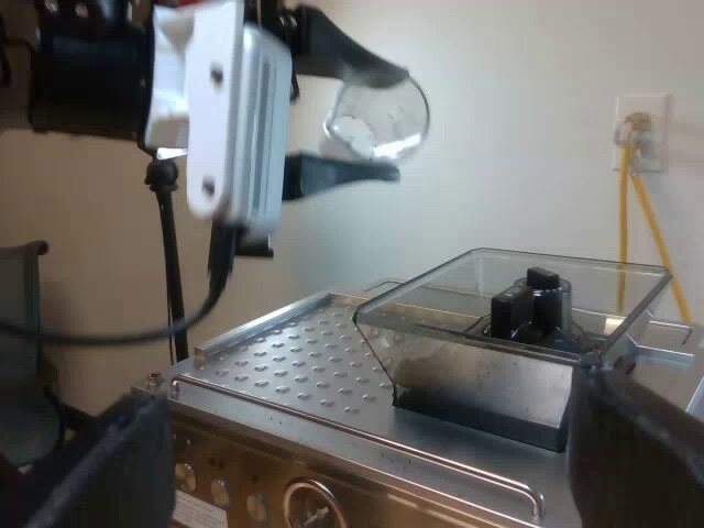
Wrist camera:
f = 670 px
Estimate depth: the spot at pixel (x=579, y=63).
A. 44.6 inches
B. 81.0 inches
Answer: A
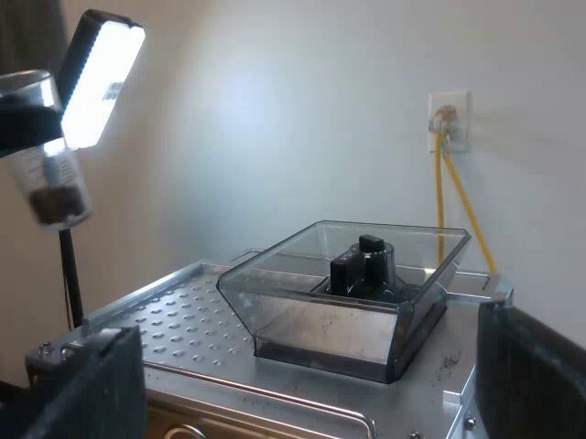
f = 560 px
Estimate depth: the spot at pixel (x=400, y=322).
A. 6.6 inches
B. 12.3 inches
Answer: B
